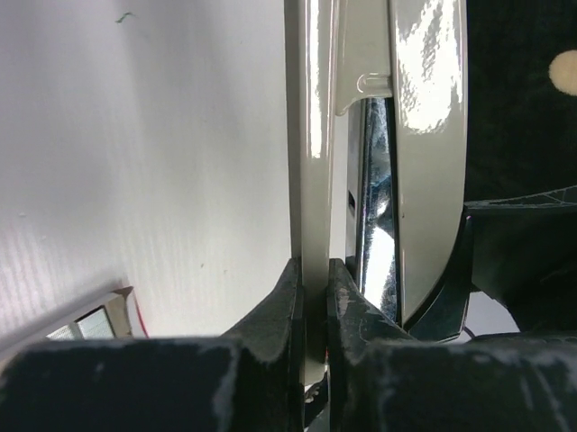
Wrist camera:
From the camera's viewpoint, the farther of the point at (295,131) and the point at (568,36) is the point at (568,36).
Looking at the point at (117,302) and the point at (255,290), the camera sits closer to the point at (117,302).
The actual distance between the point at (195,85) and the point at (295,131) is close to 14.3 cm.
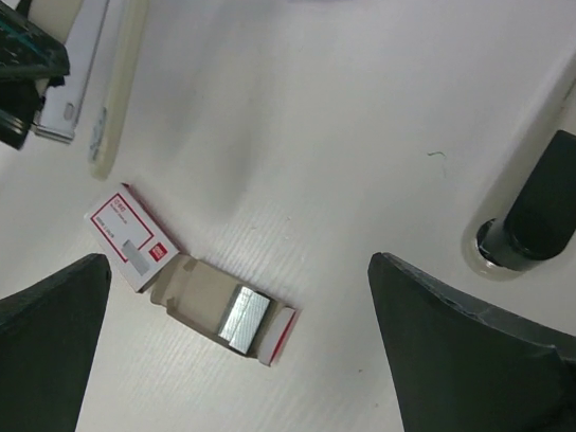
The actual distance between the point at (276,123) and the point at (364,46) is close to 7.6 cm.
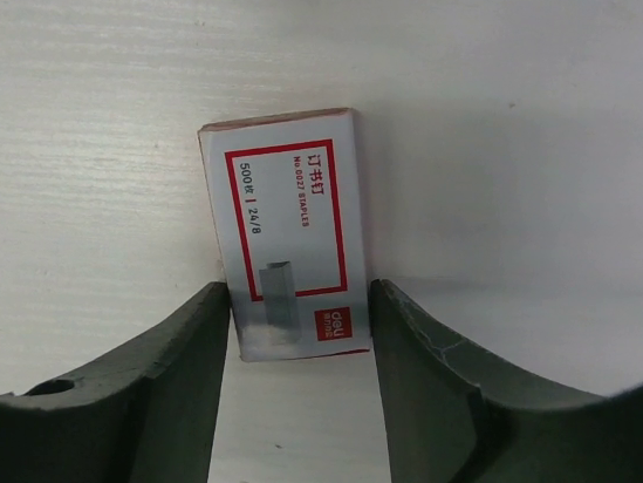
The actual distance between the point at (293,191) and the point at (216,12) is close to 4.9 cm.
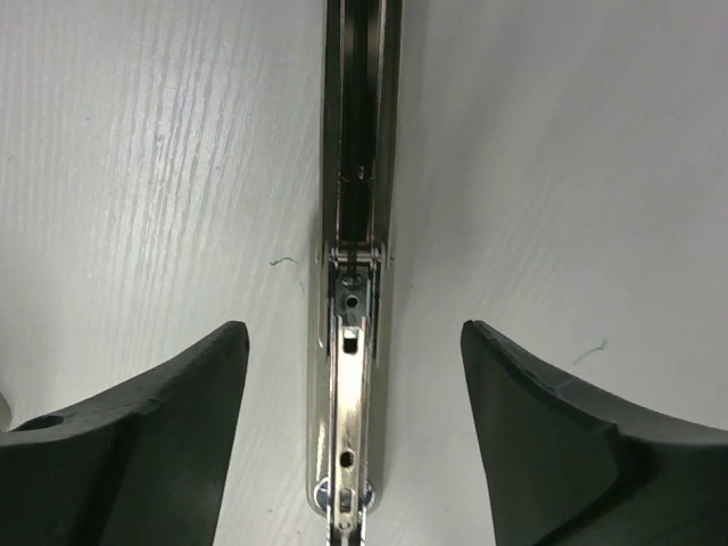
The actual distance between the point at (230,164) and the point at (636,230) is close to 15.4 cm.
